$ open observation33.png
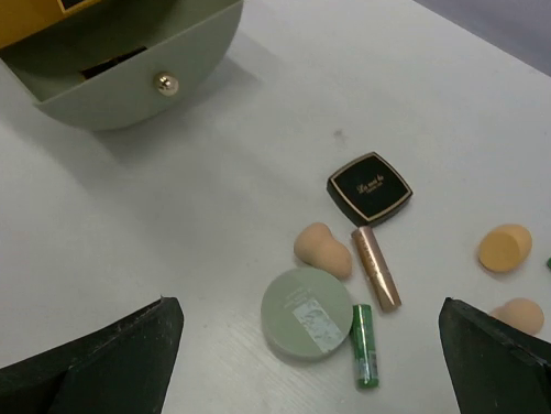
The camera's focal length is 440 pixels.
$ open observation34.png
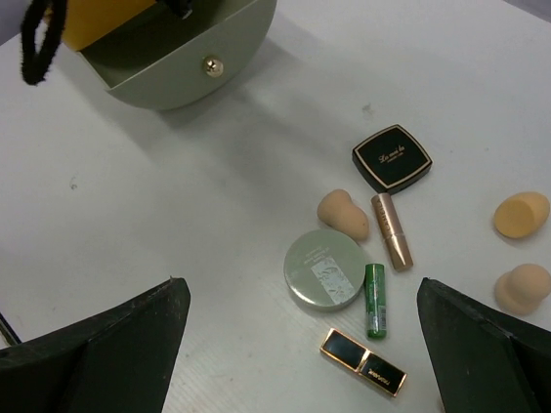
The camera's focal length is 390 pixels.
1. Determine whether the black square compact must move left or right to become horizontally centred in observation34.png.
left
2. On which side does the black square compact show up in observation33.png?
right
